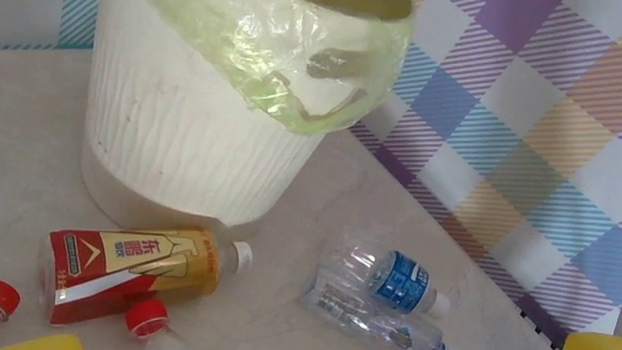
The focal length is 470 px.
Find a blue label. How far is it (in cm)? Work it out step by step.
Location: (406, 282)
Edges: (387, 275), (423, 294)
Apparent size = sqrt((423 - 387)**2 + (294 - 275)**2) = 41 px
Actual size ~ 4.7 cm
Depth = focal length * actual size / apparent size = 470 * 4.7 / 41 = 53.9 cm
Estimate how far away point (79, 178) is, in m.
0.490
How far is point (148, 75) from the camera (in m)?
0.351
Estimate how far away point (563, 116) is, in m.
0.667
